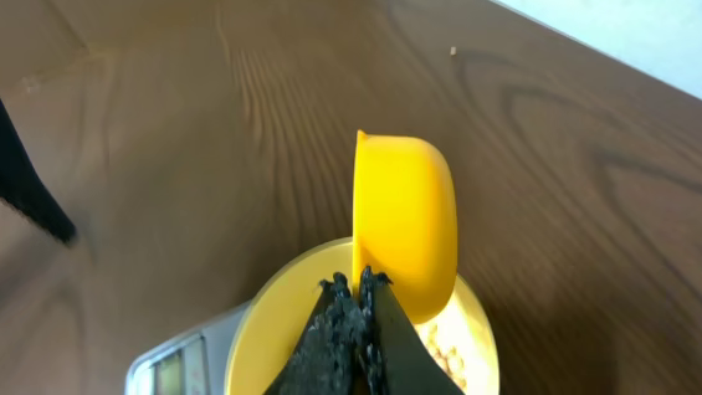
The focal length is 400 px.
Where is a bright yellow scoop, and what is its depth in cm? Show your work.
Position in the image: (404, 196)
Edges: (352, 226), (456, 228)
Size in pixels = sqrt((456 - 352)^2 + (228 - 226)^2) = 104 px
Physical size: about 3.1 cm
Depth = focal length * physical size / size in pixels = 400 * 3.1 / 104 = 11.9 cm
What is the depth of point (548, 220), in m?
0.29
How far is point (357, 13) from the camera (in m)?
0.61
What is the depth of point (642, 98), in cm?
34.2
